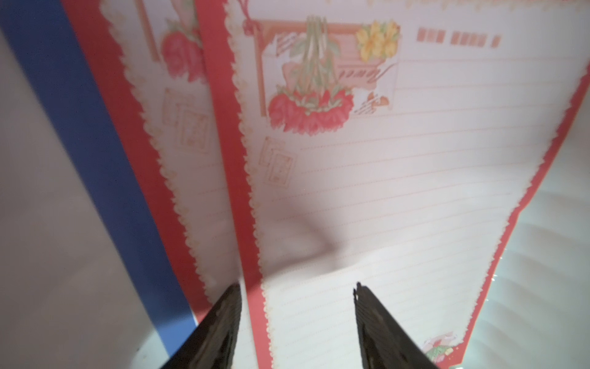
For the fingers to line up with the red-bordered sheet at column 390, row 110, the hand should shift 0.037 meters right.
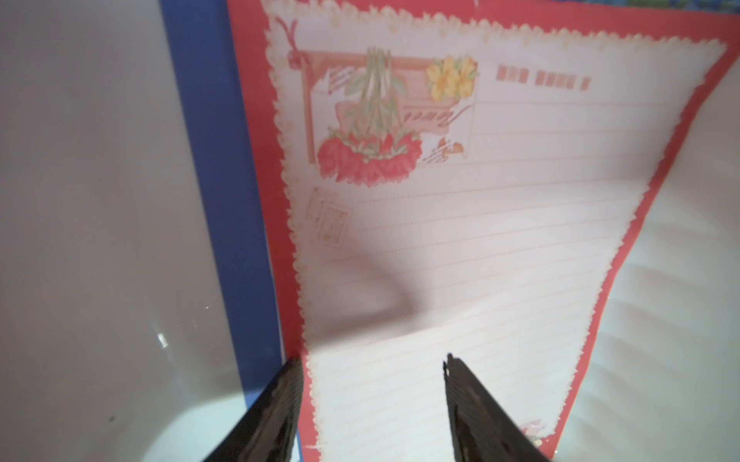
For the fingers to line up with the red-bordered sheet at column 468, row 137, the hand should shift 0.031 meters right.
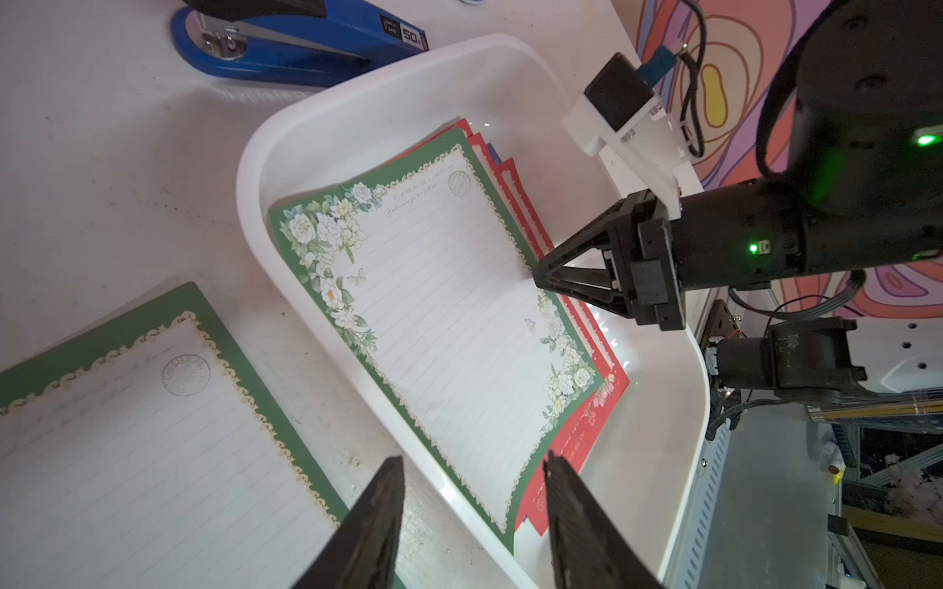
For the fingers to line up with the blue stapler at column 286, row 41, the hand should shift 0.115 meters left.
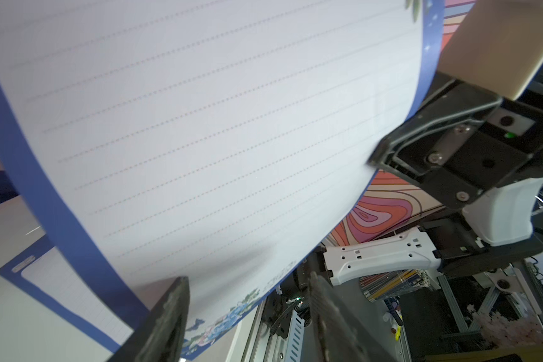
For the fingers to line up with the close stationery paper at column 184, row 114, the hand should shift 0.018 meters left.
